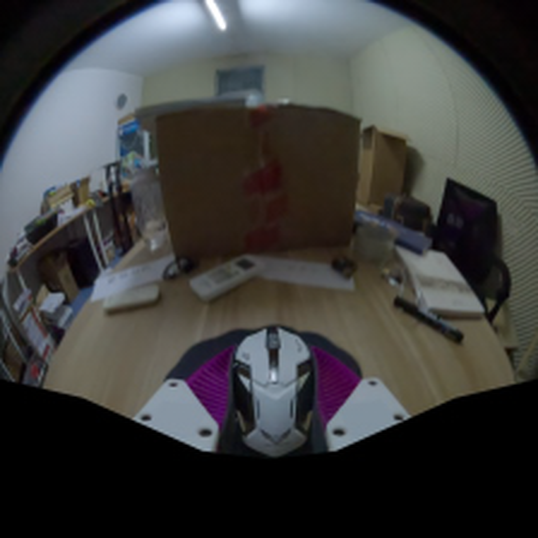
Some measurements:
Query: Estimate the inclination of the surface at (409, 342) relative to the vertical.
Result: 90 deg
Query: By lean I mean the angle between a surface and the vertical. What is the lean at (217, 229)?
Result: 1 deg
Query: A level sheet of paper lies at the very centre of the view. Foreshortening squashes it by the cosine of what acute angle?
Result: 59 deg
